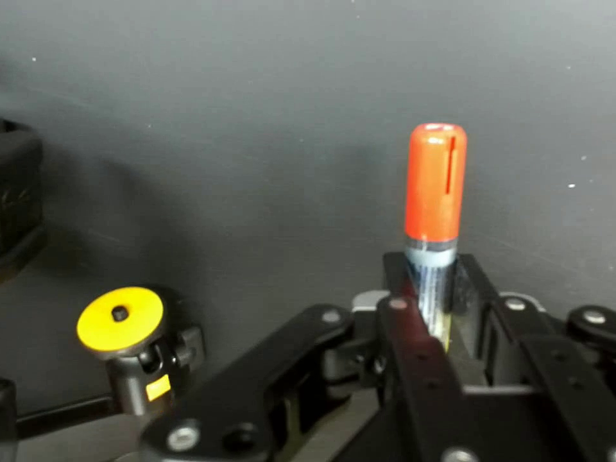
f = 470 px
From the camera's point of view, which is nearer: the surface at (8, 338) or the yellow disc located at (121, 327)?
yellow disc located at (121, 327)
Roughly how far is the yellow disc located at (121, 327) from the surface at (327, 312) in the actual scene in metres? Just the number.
0.117
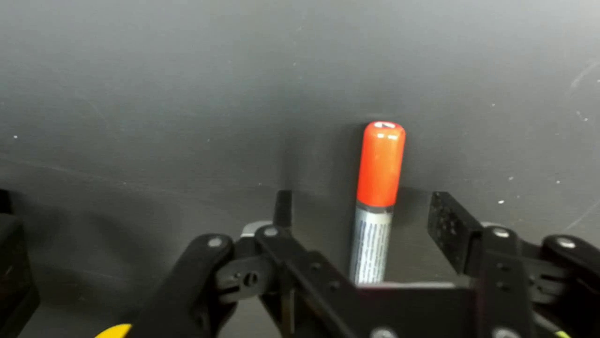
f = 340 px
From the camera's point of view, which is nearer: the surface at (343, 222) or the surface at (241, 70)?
surface at (241, 70)
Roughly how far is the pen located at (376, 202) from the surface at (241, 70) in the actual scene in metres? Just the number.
0.086
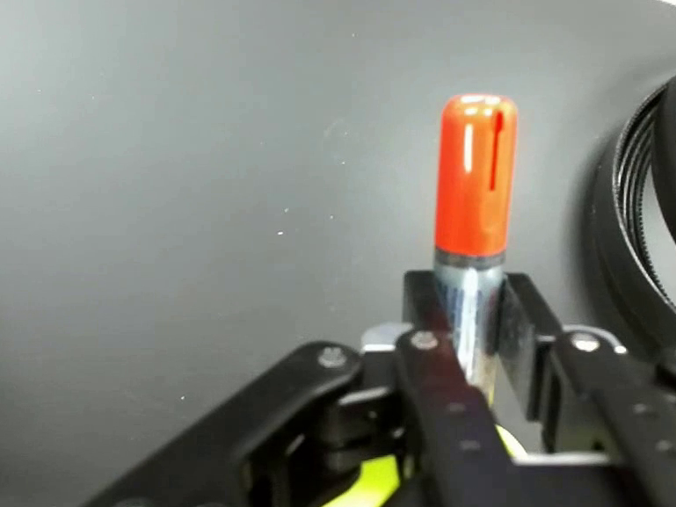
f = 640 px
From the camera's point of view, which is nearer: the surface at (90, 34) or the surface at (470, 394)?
surface at (470, 394)
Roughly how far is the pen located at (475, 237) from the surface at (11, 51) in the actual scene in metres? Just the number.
0.307
